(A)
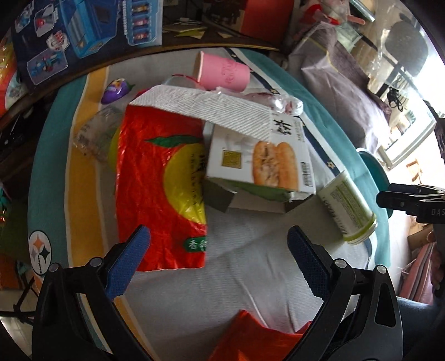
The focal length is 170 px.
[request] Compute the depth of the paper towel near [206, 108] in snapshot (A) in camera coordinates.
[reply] 144 millimetres or so.
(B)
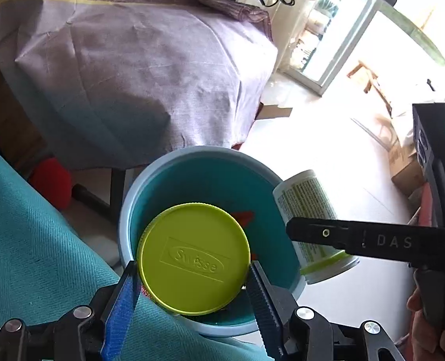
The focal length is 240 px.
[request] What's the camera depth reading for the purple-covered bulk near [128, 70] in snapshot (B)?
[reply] Estimated at 302 millimetres.
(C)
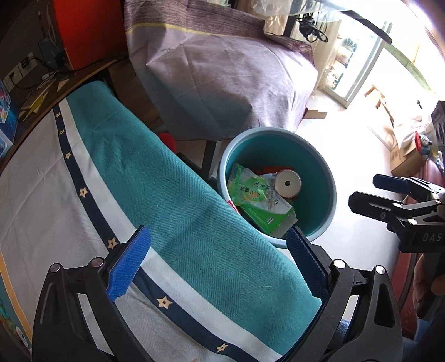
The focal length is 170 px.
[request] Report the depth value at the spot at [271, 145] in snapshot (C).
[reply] That's 358 millimetres.
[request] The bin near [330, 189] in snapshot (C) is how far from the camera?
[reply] Somewhere near 282 millimetres.
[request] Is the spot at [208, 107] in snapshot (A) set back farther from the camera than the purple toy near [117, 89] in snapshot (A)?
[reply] No.
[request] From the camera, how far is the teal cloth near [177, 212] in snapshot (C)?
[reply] Close to 189 millimetres.
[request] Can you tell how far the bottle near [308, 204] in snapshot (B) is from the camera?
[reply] Depth: 184 millimetres.
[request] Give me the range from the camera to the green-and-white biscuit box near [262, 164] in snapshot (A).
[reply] 133 millimetres, roughly.
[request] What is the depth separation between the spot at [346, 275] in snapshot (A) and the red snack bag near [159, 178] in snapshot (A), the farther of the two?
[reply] 80 millimetres behind.
